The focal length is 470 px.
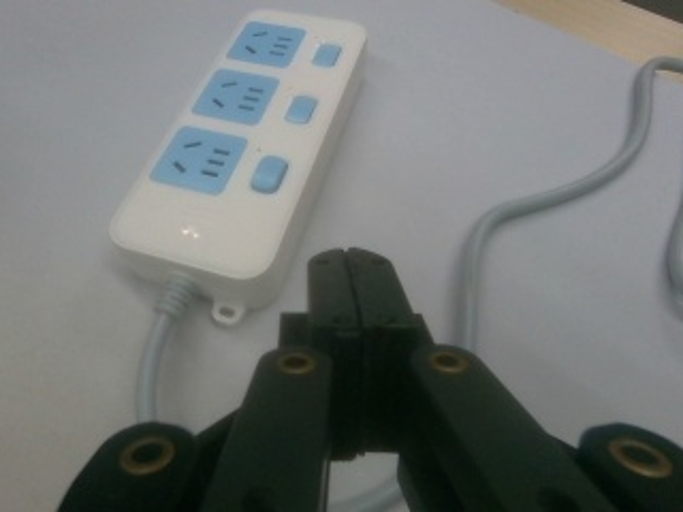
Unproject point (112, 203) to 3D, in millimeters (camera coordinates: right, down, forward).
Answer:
(-113, -26, 221)

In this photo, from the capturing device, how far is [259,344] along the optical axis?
187mm

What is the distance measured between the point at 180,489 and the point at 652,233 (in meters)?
0.24

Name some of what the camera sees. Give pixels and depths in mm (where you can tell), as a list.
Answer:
- cable (156, 353)
- strip (244, 150): 202 mm

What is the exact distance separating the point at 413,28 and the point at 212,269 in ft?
0.71

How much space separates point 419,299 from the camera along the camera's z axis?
201 mm

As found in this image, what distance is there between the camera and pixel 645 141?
0.25 meters

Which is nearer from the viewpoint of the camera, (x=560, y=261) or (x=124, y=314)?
(x=124, y=314)

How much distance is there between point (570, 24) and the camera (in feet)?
1.04

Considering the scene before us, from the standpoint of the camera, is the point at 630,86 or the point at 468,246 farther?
the point at 630,86

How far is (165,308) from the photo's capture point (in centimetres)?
17.1

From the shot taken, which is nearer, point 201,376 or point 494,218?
point 201,376

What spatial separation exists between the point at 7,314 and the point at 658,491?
22.4 cm

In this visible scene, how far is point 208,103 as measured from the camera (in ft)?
0.71

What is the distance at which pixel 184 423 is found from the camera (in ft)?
0.56

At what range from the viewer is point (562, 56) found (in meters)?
0.29

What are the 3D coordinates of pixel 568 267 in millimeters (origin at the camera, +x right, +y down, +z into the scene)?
(100, 5, 214)

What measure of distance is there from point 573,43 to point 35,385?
1.120ft
